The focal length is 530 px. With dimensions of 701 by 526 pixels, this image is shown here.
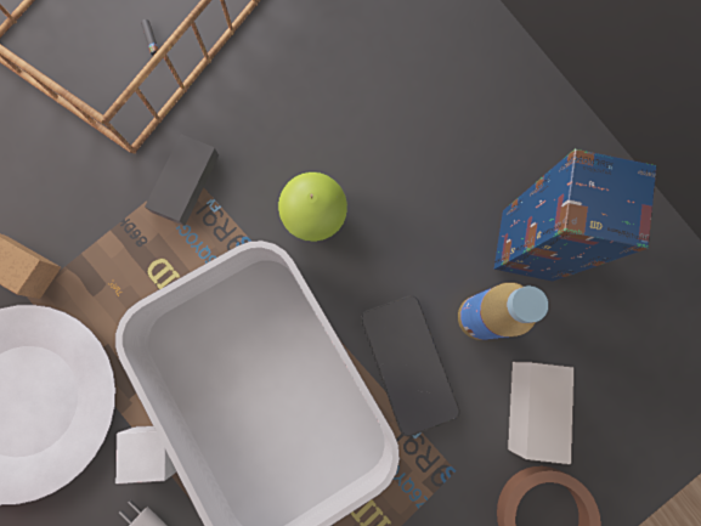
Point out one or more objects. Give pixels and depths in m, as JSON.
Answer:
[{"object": "bin", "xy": [256, 400], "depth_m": 0.565}, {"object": "plate", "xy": [29, 403], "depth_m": 0.556}, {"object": "bottle", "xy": [502, 311], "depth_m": 0.464}]

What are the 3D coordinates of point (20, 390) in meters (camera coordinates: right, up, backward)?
(-0.350, -0.135, -0.558)

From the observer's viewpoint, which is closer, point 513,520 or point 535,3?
point 513,520

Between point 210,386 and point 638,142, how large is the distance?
0.554 metres

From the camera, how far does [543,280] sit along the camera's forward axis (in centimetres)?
60.2

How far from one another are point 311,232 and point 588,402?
0.354 metres

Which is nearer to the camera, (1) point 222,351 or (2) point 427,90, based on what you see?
(1) point 222,351

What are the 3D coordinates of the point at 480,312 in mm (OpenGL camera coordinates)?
(123, -47, -501)

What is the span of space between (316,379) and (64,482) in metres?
0.272

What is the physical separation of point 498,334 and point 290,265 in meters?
0.209

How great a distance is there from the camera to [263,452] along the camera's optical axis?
1.826 feet

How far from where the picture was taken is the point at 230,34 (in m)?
0.635

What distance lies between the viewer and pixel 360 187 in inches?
24.18

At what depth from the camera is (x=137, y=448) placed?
0.512 metres

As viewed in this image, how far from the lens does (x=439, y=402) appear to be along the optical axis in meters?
0.566

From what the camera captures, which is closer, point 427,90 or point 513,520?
point 513,520

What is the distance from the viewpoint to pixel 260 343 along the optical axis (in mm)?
576

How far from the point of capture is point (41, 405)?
1.825 ft
